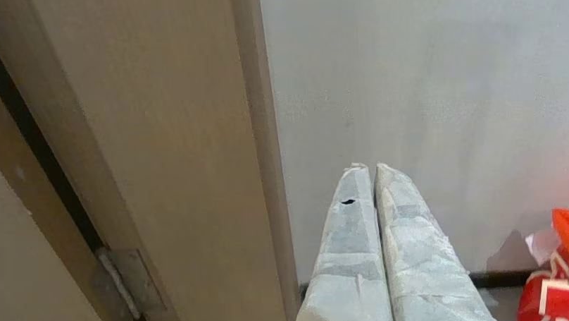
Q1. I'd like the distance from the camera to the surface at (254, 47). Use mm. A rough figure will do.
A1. About 477 mm

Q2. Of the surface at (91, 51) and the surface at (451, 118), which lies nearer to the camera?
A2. The surface at (91, 51)

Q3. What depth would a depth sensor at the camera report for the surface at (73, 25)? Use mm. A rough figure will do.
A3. About 464 mm

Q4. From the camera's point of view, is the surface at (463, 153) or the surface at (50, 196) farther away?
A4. The surface at (463, 153)

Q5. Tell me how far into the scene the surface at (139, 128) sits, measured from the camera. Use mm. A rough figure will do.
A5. About 529 mm

